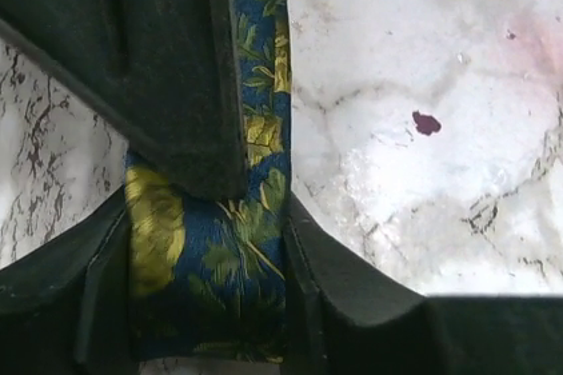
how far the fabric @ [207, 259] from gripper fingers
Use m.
0.047 meters.
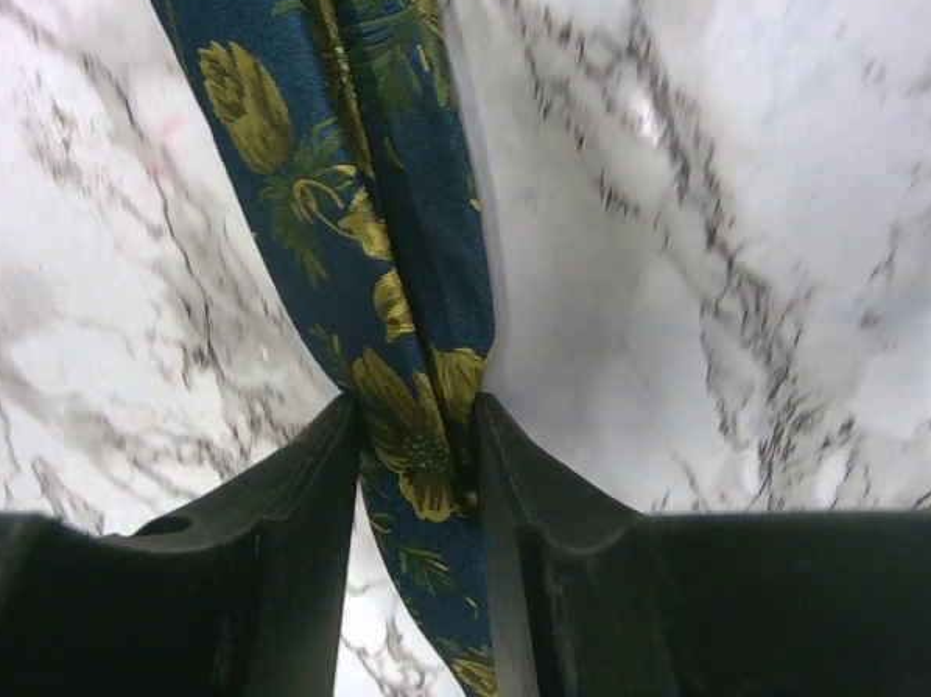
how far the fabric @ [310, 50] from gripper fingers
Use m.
0.083 meters.
